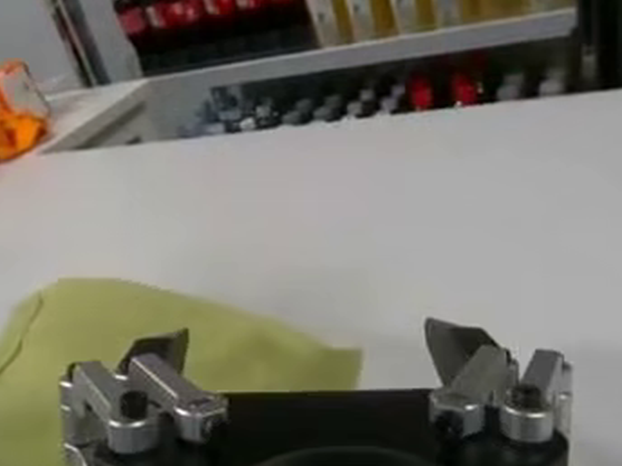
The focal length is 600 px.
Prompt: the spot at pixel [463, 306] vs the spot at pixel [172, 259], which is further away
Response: the spot at pixel [172, 259]

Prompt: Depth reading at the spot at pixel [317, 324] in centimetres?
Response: 33.4 cm

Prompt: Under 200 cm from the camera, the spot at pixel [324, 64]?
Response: yes

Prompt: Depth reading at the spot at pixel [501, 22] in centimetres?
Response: 91.5 cm

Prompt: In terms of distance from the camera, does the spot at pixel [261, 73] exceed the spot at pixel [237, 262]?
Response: yes

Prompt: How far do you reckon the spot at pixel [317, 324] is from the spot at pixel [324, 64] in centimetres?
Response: 81.5 cm

